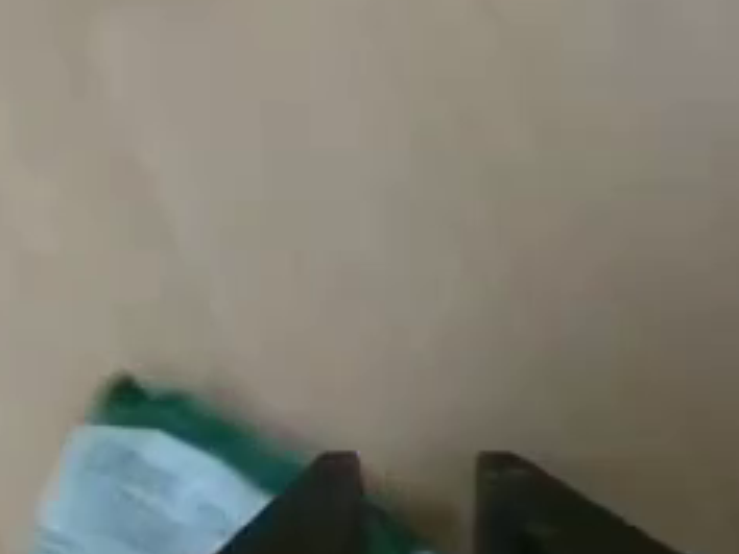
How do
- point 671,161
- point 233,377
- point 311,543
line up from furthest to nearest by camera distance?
1. point 233,377
2. point 671,161
3. point 311,543

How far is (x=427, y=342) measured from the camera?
0.113 m

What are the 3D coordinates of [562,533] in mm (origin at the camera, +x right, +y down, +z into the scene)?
(16, 21, 84)

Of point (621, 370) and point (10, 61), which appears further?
point (10, 61)

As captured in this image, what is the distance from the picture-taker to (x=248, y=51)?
0.397ft

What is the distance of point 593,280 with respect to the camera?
0.105 meters

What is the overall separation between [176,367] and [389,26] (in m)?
0.049

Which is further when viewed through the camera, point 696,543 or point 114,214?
point 114,214

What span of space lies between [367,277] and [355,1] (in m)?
0.031

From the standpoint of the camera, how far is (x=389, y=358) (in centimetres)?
11.5

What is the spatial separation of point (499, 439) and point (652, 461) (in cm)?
1.6

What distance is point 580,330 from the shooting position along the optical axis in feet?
0.347

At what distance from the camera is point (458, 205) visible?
111 mm

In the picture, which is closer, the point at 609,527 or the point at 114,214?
the point at 609,527

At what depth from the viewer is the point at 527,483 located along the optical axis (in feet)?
0.316

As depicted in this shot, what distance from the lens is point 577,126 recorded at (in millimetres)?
105

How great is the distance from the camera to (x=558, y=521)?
8.6 centimetres

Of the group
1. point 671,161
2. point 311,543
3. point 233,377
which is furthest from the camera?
point 233,377

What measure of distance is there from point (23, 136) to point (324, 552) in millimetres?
83

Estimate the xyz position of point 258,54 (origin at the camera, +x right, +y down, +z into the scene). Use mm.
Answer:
(-13, -26, 121)

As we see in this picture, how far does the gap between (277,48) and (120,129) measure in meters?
0.025

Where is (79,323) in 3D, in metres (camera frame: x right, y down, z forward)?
(-0.039, 0.006, 0.133)
